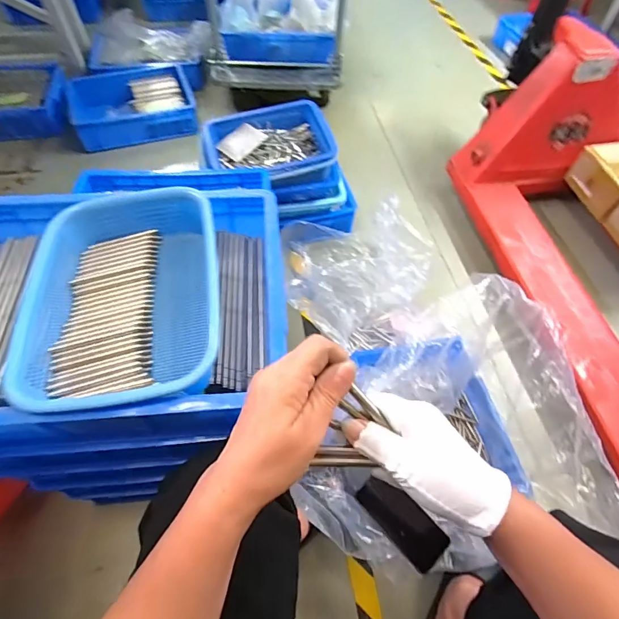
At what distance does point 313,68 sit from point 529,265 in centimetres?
97.3

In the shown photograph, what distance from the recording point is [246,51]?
1.346 metres

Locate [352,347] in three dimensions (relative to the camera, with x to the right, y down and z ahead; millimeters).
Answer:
(105, 94, 965)

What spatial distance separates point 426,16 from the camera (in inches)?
68.49

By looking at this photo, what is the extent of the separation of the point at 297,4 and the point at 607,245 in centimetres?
126.9

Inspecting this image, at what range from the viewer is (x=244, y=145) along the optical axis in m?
1.029

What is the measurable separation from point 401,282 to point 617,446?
562 mm

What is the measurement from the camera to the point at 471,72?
1.625m

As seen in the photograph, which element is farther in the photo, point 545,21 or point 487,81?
point 487,81

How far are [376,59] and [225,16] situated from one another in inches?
35.75

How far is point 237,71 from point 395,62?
0.900m

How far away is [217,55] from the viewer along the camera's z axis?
1337 millimetres

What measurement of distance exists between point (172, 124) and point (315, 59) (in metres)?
0.558

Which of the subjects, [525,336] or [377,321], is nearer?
[525,336]

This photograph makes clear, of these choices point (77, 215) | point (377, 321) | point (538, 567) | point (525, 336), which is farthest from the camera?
point (377, 321)

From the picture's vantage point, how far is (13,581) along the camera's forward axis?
2.402ft

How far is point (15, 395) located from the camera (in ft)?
1.198

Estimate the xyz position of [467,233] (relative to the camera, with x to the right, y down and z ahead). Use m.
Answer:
(0.474, -0.228, 1.181)

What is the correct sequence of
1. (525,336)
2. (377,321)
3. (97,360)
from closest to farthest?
(97,360)
(525,336)
(377,321)

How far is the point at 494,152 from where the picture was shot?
1134 millimetres

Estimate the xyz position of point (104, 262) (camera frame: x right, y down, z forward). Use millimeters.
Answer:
(-271, -63, 522)

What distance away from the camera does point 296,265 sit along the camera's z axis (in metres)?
1.091
